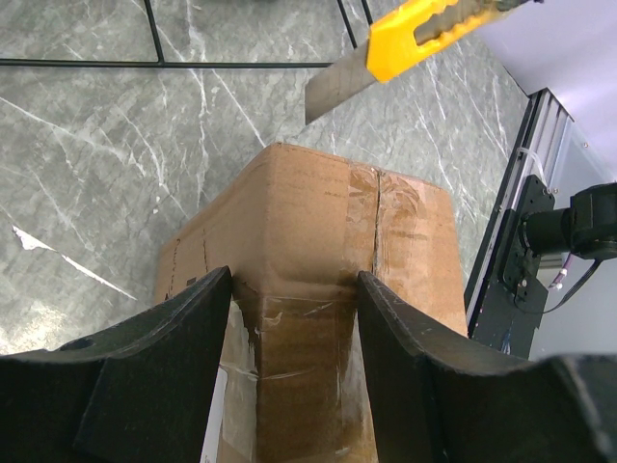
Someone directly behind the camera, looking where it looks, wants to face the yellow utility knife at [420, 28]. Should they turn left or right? right
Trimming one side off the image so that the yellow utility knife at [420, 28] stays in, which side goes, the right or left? left
